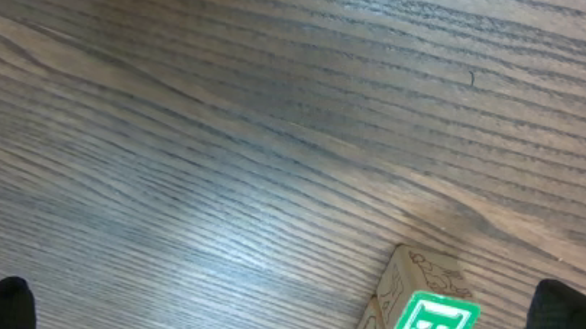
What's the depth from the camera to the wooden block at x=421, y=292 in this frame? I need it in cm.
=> 18.4
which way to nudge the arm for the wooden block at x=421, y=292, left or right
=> right
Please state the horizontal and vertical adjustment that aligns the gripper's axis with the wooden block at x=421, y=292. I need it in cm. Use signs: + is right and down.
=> 5.9, 6.3
